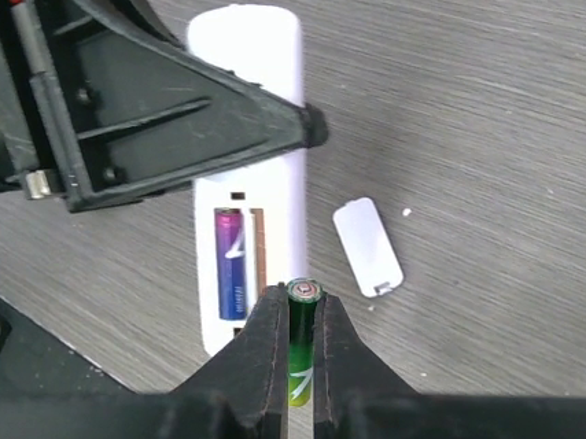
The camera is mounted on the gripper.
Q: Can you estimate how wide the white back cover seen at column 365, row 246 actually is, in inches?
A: 1.1 in
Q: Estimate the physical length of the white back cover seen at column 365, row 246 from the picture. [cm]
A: 6.1 cm
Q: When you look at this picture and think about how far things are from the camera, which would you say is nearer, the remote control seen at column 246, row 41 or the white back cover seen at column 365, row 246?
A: the remote control
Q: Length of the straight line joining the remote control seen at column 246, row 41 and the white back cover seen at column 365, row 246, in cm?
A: 16.4 cm
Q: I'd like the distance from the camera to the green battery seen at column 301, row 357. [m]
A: 0.143 m
